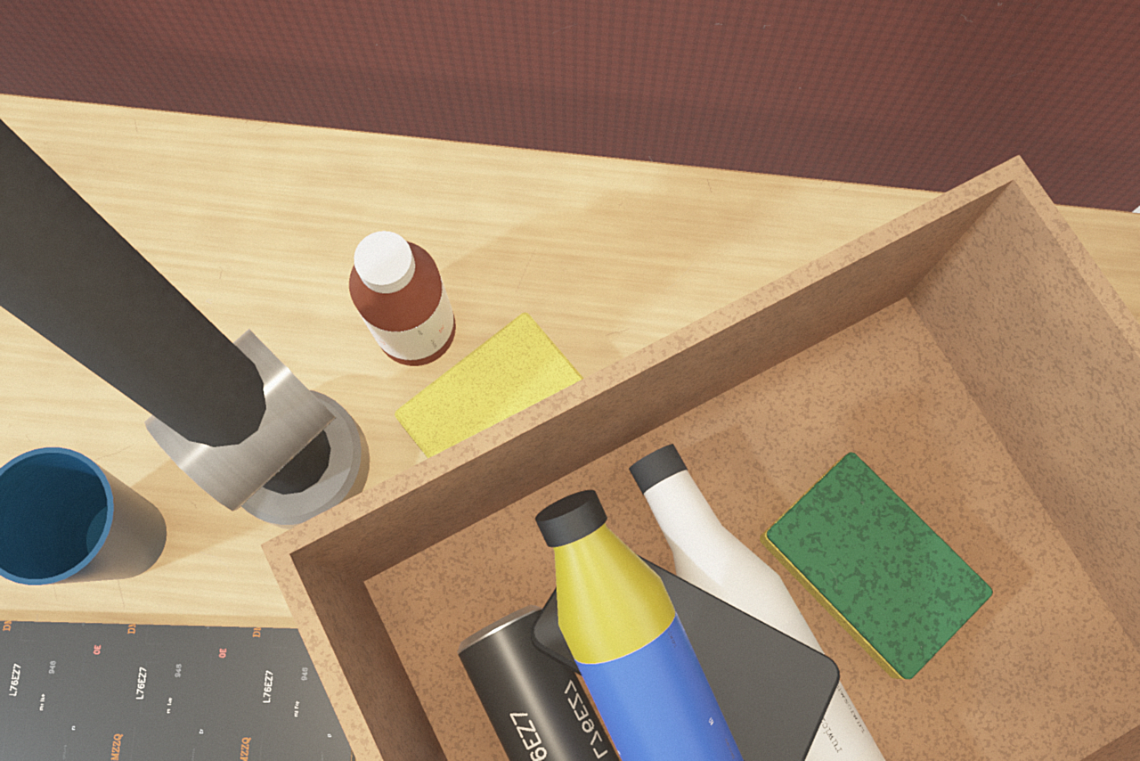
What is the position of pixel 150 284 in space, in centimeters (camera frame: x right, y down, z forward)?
(-16.1, -3.7, 39.7)

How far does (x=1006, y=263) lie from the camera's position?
0.54 metres

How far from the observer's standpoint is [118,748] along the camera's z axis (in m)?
0.58

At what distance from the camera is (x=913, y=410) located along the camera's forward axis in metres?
0.64

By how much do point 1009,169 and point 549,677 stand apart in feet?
1.14

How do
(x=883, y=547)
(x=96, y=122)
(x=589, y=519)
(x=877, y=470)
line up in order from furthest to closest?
(x=96, y=122) → (x=877, y=470) → (x=883, y=547) → (x=589, y=519)

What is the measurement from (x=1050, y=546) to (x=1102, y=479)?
0.08 meters

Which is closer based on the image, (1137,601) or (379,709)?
(379,709)

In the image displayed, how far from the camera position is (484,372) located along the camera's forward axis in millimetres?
620

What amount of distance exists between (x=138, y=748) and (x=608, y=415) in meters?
0.33

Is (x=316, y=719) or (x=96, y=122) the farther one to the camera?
(x=96, y=122)

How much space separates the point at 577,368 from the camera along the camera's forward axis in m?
0.65

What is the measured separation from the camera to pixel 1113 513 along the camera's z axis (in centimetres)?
55.6

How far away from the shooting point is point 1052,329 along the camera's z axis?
0.53 m

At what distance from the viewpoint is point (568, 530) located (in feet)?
1.48

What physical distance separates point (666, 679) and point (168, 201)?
0.46 metres

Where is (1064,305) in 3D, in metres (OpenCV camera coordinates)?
(0.243, -0.037, 0.508)
